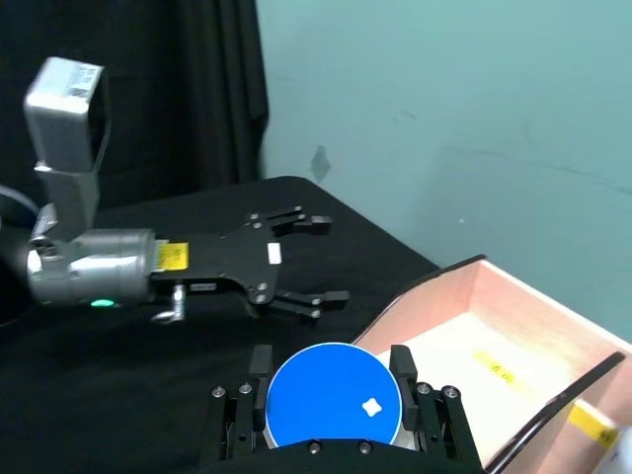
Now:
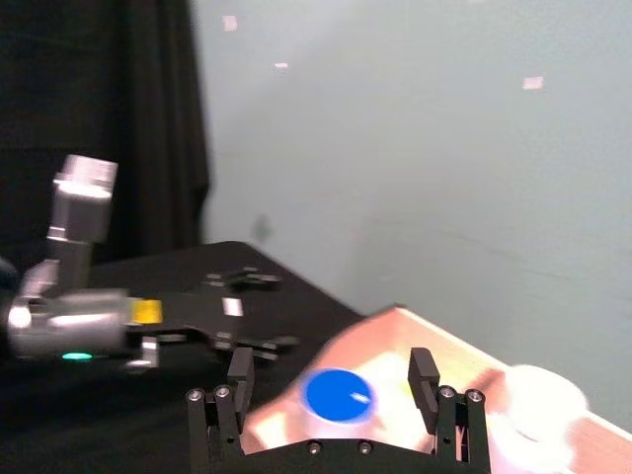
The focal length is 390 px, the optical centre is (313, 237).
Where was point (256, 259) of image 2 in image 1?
[308, 196]
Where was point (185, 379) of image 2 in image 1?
[231, 324]
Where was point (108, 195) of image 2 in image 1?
[87, 108]
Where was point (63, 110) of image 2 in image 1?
[108, 33]
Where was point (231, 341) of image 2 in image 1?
[269, 293]
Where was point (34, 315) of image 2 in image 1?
[43, 258]
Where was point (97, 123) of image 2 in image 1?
[144, 48]
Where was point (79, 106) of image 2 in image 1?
[124, 28]
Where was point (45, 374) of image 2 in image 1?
[95, 312]
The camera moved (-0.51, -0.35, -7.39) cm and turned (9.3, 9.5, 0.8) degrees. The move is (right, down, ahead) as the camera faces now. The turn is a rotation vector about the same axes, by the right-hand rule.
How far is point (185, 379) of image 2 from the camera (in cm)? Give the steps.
Same point in image 1: (231, 324)
Lens distortion: small
With the camera's turn undone = (231, 324) rotated by (-9.3, -9.5, -0.8) degrees = (156, 402)
Disparity in x = 156 - 185 = -29 px
Pixels from centre = 156 - 313 = -157 px
Depth = (focal length * move right - pixels from centre * move ahead) / disparity = (390 * (-0.51) - (-157) * (-7.39)) / (-29) = (-198.9 - 1160.23) / (-29) = -1359.13 / (-29) = 46.9 cm
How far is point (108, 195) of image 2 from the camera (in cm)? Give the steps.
Same point in image 1: (87, 108)
Lens distortion: small
With the camera's turn undone = (87, 108) rotated by (-9.3, -9.5, -0.8) degrees = (1, 168)
Disparity in x = 1 - 108 = -107 px
Pixels from centre = 1 - 313 = -312 px
Depth = (focal length * move right - pixels from centre * move ahead) / disparity = (390 * (-0.51) - (-312) * (-7.39)) / (-107) = (-198.9 - 2305.68) / (-107) = -2504.58 / (-107) = 23.4 cm
